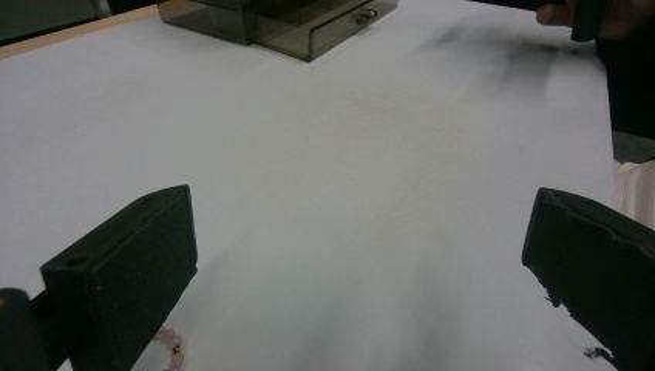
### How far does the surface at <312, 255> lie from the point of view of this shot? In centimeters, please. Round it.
17 centimeters.

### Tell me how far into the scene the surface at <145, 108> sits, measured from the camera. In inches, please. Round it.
10 inches.

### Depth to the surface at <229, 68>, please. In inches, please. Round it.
12 inches.

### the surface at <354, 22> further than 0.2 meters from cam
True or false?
True.

